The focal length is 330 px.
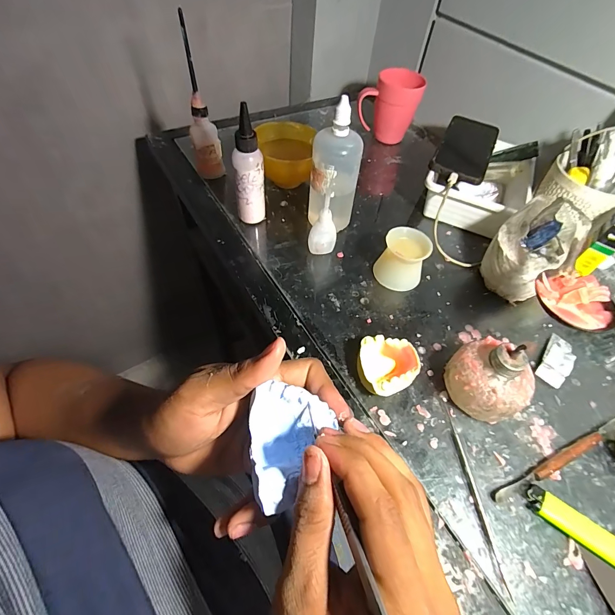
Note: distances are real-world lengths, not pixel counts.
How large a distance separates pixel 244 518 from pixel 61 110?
0.682 meters

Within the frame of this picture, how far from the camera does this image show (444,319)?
0.403 meters

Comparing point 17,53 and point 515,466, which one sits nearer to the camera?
point 515,466

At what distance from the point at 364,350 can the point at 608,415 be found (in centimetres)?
26.5

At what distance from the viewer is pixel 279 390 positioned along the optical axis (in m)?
0.211

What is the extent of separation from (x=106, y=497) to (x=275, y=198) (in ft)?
1.368

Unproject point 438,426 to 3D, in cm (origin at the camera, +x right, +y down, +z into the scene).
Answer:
(13.1, 11.9, 32.6)

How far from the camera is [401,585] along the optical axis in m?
0.139

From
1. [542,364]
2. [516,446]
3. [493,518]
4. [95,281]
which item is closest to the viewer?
[493,518]

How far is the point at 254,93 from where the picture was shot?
0.686 m

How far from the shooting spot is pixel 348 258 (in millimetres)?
450

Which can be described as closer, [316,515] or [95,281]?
[316,515]

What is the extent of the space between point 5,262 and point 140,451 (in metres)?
0.675

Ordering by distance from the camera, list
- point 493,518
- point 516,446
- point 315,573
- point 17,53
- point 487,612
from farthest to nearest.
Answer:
1. point 17,53
2. point 516,446
3. point 493,518
4. point 487,612
5. point 315,573

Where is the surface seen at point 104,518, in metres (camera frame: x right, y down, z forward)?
(-0.132, 0.139, 0.219)

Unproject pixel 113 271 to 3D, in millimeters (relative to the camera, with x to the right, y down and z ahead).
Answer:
(-460, -83, 809)

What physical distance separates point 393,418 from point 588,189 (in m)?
0.361

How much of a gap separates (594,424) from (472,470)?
0.485 ft

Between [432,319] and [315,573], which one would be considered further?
[432,319]

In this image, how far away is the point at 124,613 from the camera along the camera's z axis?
0.622ft

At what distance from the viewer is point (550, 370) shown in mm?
357

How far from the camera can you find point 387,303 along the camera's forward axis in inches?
16.16

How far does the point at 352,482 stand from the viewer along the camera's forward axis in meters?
0.164
